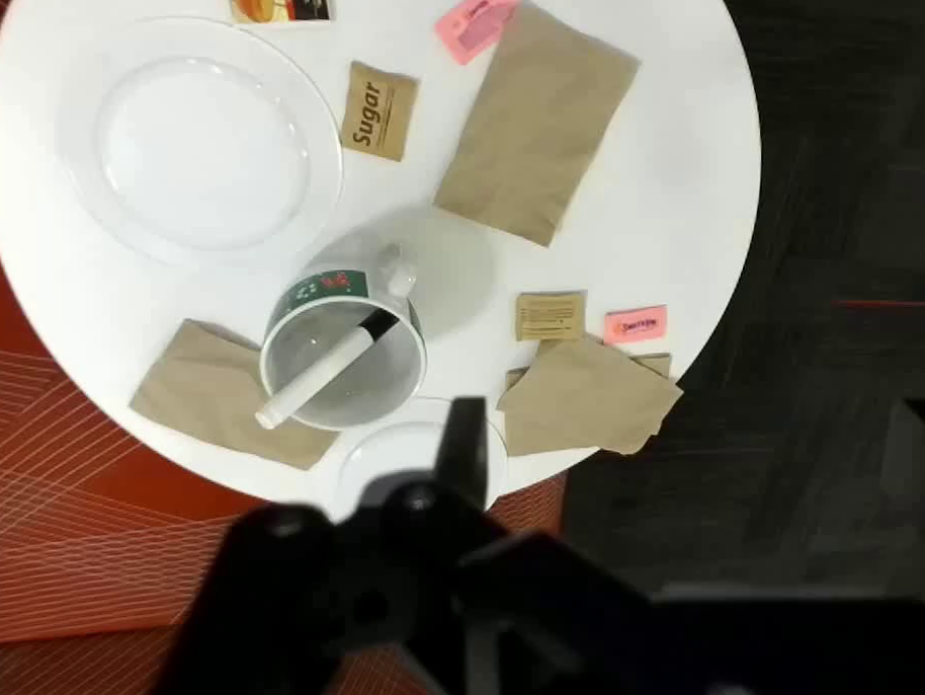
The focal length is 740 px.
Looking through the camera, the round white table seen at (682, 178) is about 0.634 m away.
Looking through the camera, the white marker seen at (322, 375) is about 0.570 m away.
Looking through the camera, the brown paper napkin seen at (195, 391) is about 0.639 m away.
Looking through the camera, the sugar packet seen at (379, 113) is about 0.549 m away.
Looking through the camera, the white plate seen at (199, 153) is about 0.537 m away.
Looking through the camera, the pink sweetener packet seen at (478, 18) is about 0.532 m away.
